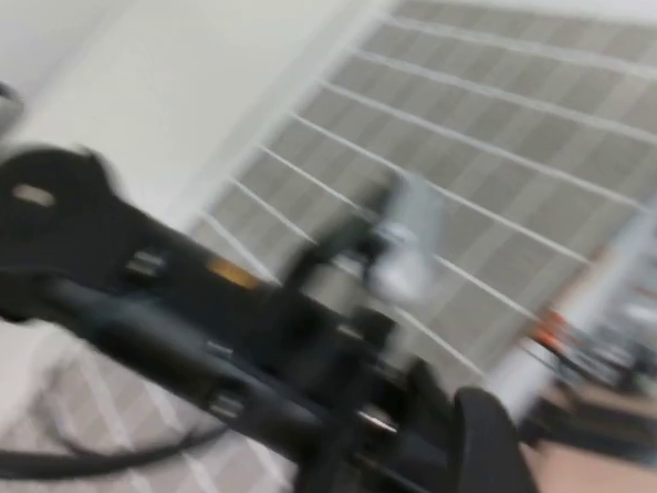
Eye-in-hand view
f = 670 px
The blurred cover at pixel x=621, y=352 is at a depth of 29.0cm.
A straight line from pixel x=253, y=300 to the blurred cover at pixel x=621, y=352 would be 16.1cm long.
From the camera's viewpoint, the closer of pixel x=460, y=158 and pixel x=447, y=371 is pixel x=447, y=371.
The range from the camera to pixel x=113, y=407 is 49.7cm.
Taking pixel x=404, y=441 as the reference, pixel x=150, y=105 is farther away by 53.9cm.
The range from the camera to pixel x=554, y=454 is 28.1cm.
